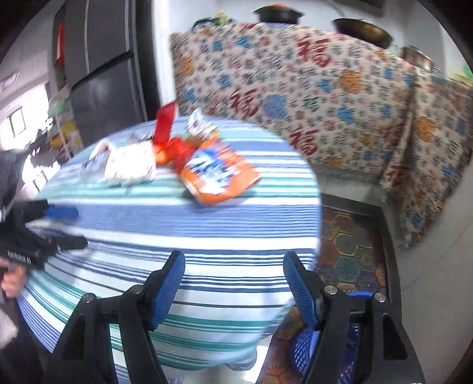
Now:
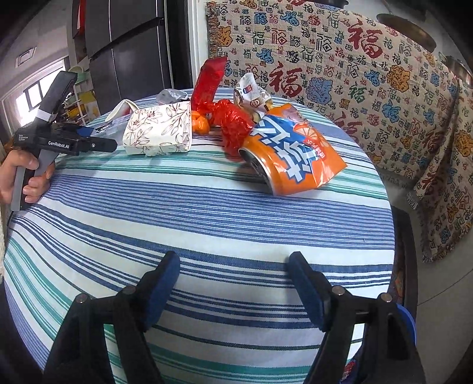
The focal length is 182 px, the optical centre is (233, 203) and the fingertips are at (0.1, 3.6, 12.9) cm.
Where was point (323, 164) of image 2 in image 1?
[238, 179]
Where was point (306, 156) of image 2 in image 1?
[224, 175]
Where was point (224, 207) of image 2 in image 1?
[172, 217]
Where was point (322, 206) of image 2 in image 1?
[246, 209]
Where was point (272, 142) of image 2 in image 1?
[198, 169]
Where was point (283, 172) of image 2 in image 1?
[203, 190]
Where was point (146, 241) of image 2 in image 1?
[123, 243]
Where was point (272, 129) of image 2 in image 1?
[200, 159]
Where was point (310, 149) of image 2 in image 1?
[228, 169]
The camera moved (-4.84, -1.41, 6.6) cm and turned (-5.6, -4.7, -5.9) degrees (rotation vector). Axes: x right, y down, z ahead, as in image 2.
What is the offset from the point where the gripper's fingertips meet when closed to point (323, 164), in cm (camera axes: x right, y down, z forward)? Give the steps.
Same point in image 1: (238, 179)
Lens distortion: too large to triangulate
Estimated depth ≈ 13.6 cm
Right of the camera ≈ 7.5 cm
Down from the camera ≈ -3.2 cm
From the fingertips = (right, down, depth) − fingertips = (7.5, -3.2, 13.6) − (0.1, 3.6, 12.9) = (7.4, -6.8, 0.7) cm
If I closed now, would that point be between the fingertips? no
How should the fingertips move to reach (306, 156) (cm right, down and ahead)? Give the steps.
Same point in image 1: (224, 175)
Lens distortion: too large to triangulate
Estimated depth ≈ 13.4 cm
Right of the camera ≈ 5.9 cm
Down from the camera ≈ -3.7 cm
From the fingertips = (right, down, depth) − fingertips = (5.9, -3.7, 13.4) − (0.1, 3.6, 12.9) = (5.8, -7.3, 0.5) cm
If I closed now, would that point be between the fingertips? no
